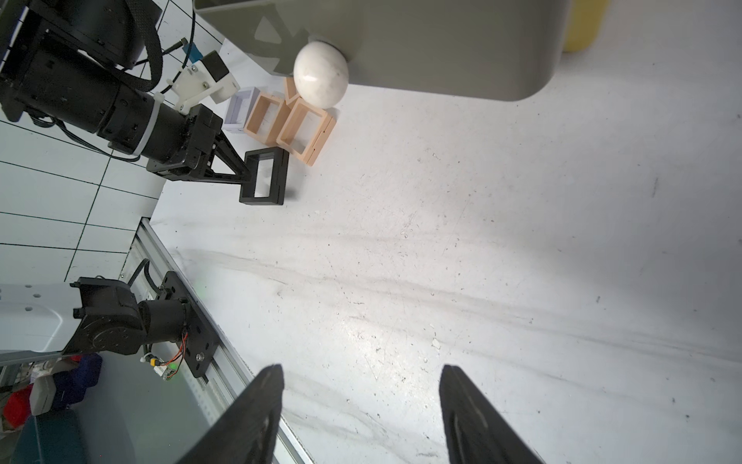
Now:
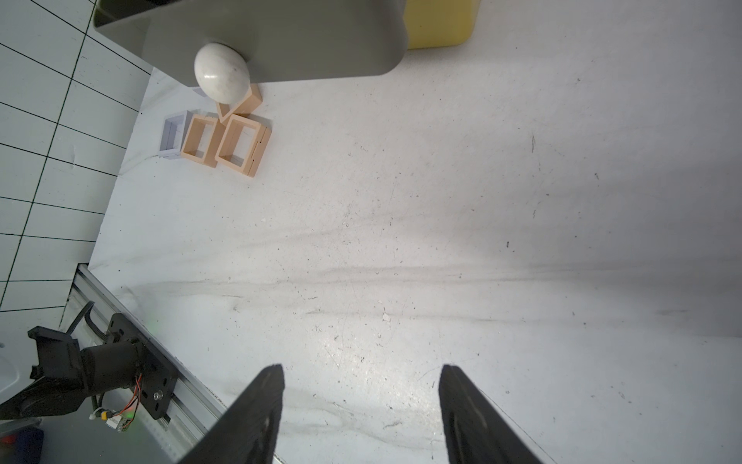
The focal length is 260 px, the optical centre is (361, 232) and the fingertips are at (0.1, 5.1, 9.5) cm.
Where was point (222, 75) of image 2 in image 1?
[324, 80]
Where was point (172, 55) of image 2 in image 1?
[271, 49]
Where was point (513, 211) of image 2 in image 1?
[613, 263]
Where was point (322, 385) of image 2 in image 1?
[357, 393]
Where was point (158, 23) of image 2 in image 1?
[263, 14]
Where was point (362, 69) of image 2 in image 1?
[494, 93]
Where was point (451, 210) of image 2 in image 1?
[532, 245]
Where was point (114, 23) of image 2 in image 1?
[216, 8]
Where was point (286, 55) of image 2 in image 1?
[398, 64]
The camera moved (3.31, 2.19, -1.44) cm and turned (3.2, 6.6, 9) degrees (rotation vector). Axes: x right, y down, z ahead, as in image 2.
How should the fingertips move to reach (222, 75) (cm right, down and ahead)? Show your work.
Match in image 1: (324, 80)
Lens distortion: small
With the camera's turn undone = (324, 80) rotated by (-3.2, -6.6, -9) degrees = (272, 105)
Shift in x = 272 - 222 = 50 px
Pixels from centre = 272 - 361 = -89 px
Depth = (focal length * move right - pixels from centre * move ahead) / shift = (260 * 3.31 - (-89) * (-1.44)) / 50 = (860.6 - 128.16) / 50 = 732.44 / 50 = 14.6 cm
Right of the camera ≈ -7.8 cm
Down from the camera ≈ -8.2 cm
From the fingertips = (right, down, depth) - fingertips = (-7.8, -8.2, 14.6) - (0.1, 5.1, 9.5) = (-7.9, -13.3, 5.1) cm
Would closing now pinch that exact spot? no
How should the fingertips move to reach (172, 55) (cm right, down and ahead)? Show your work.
Match in image 1: (271, 49)
Lens distortion: small
With the camera's turn undone = (271, 49) rotated by (-3.2, -6.6, -9) degrees = (212, 80)
Shift in x = 212 - 172 = 40 px
Pixels from centre = 212 - 361 = -149 px
Depth = (focal length * move right - pixels from centre * move ahead) / shift = (260 * 3.31 - (-149) * (-1.44)) / 40 = (860.6 - 214.56) / 40 = 646.04 / 40 = 16.2 cm
Right of the camera ≈ -11.8 cm
Down from the camera ≈ -10.3 cm
From the fingertips = (right, down, depth) - fingertips = (-11.8, -10.3, 16.2) - (0.1, 5.1, 9.5) = (-11.9, -15.4, 6.7) cm
Would closing now pinch that exact spot? no
